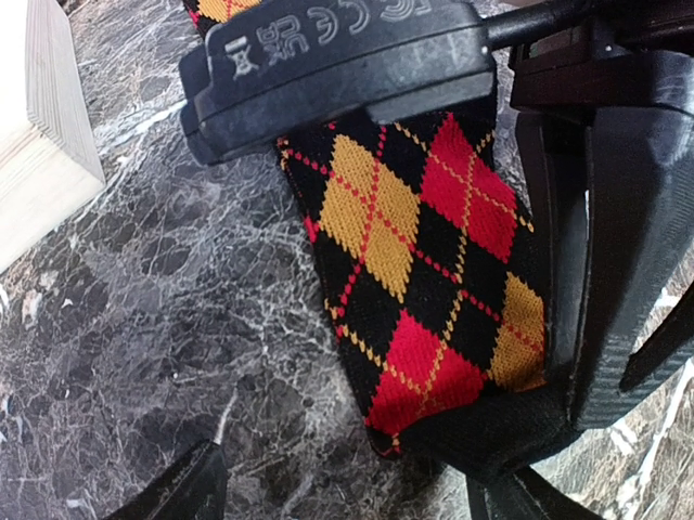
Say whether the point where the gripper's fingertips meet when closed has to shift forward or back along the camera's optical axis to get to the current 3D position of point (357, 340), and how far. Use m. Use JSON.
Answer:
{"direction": "forward", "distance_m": 0.020}

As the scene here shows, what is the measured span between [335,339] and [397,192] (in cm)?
5.3

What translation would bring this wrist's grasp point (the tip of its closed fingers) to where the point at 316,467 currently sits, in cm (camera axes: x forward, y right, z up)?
(1.4, -0.9, -1.2)

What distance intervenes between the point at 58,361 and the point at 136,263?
0.053 m

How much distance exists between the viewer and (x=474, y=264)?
0.117 m

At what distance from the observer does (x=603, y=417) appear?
7.9 cm

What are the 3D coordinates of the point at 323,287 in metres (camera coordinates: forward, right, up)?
(0.118, -0.004, -0.008)

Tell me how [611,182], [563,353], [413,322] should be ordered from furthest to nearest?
[413,322]
[563,353]
[611,182]

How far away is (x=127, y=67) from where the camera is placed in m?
0.149

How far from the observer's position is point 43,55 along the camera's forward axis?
106mm

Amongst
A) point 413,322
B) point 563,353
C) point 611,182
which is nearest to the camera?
point 611,182

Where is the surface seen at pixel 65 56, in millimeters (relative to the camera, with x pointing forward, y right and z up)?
(136, -141, 106)

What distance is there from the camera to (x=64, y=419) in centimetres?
10.8

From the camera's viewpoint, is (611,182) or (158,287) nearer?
(611,182)

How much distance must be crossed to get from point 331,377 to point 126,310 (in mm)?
77

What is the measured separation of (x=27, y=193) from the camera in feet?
0.334

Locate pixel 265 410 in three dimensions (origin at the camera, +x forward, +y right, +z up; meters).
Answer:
(0.111, -0.023, -0.048)

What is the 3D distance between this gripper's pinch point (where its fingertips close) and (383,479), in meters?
0.024

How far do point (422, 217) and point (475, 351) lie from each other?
0.155ft

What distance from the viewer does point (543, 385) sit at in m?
0.097

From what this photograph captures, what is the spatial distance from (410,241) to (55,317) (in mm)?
139

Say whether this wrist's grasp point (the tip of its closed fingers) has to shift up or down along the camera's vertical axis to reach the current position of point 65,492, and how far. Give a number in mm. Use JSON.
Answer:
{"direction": "down", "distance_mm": 38}

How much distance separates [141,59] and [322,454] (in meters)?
0.193

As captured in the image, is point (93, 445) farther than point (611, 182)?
Yes

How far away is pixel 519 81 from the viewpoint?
8.4 centimetres

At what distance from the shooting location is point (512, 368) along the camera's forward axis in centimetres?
10.8

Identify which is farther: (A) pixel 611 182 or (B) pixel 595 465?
(B) pixel 595 465
